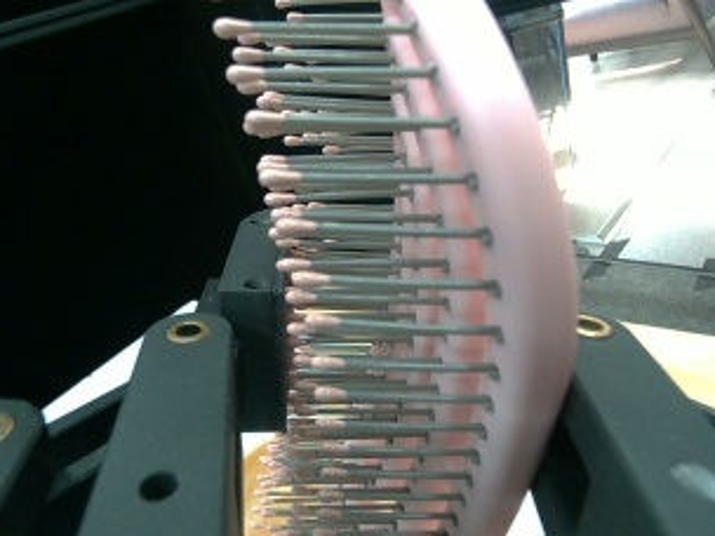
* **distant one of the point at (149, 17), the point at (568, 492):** point at (149, 17)
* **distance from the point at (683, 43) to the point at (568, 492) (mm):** 3843
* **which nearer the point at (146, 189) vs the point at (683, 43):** point at (146, 189)
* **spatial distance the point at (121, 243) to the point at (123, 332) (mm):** 205
